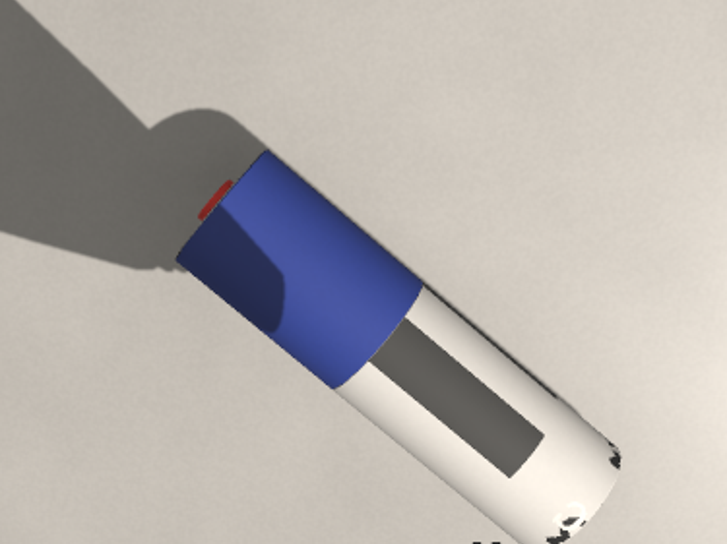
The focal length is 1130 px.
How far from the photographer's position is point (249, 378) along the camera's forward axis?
0.182m

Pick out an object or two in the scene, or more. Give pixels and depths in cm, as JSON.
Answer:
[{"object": "battery", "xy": [400, 355], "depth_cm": 15.7}]

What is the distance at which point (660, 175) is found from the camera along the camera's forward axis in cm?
17.0

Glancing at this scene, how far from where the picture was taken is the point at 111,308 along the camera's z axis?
0.592 feet

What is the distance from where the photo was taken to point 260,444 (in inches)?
7.25

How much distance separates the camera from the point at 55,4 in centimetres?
17.0

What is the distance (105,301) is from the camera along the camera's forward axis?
0.591ft

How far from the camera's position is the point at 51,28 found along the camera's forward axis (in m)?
0.171

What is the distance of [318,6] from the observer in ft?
0.550
